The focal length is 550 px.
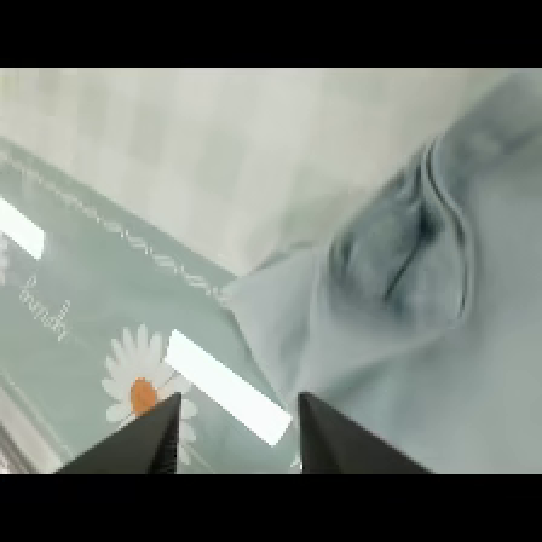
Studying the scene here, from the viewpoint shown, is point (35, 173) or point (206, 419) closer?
point (206, 419)

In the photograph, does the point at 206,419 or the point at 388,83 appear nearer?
the point at 388,83

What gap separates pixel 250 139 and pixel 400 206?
0.11m

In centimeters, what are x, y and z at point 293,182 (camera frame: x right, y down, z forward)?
(3.3, -6.7, 31.4)

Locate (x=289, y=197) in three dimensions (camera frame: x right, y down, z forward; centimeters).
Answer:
(3.1, -5.9, 31.7)

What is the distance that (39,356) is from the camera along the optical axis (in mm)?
573

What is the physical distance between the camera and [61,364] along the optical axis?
54.1cm

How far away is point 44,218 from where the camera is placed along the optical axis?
540 mm

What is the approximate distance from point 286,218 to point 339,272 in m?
0.05

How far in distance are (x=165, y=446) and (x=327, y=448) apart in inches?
1.86

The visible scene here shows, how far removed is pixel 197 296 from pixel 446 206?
18.5cm

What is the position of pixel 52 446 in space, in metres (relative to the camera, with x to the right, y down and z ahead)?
(-0.189, 0.150, 0.573)

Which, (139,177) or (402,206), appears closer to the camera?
(402,206)

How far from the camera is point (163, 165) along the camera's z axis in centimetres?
39.8

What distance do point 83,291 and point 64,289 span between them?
3.6cm

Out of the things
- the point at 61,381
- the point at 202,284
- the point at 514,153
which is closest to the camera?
the point at 514,153

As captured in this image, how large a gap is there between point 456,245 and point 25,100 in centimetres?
45.9

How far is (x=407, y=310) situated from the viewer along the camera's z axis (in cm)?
27.0

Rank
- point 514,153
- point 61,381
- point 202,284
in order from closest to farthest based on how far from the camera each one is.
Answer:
point 514,153 < point 202,284 < point 61,381

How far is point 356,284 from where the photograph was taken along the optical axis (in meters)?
0.29

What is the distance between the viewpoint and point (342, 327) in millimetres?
297

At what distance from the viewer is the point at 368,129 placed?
0.28 metres

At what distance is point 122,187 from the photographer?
439 mm
